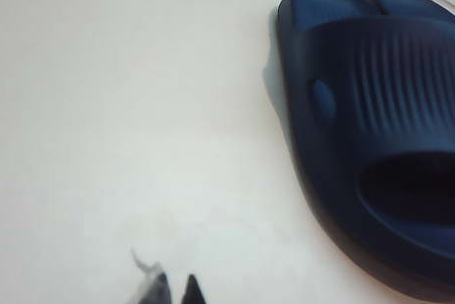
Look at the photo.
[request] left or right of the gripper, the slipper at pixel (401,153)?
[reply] right
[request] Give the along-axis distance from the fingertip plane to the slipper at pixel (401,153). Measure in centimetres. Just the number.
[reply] 13.1
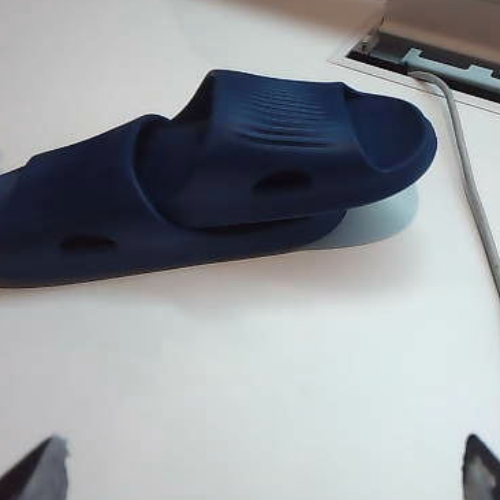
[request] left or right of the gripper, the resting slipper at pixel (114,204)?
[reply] left
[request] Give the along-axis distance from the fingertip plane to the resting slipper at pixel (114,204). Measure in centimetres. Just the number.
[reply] 27.7
